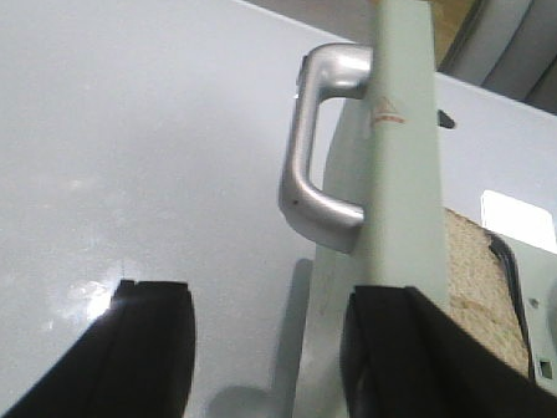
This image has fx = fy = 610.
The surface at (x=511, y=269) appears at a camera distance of 20.6 in.
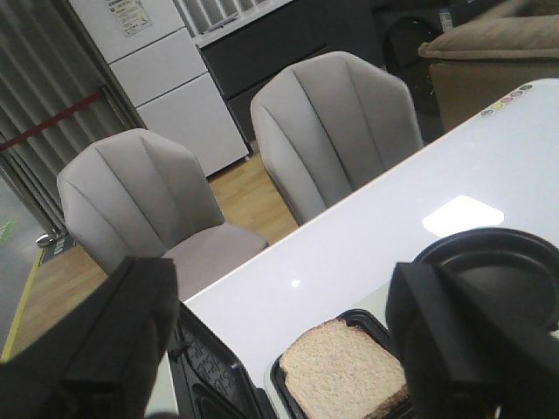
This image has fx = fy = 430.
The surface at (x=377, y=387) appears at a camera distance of 16.1 in.
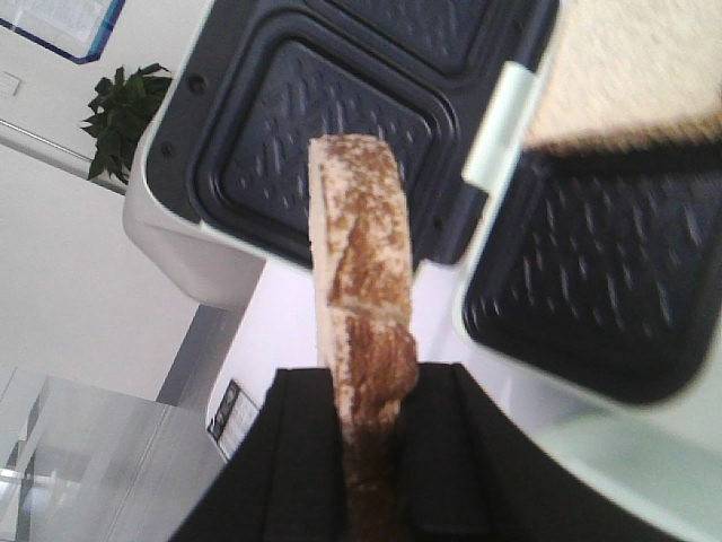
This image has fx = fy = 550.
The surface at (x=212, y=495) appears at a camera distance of 3.0 in.
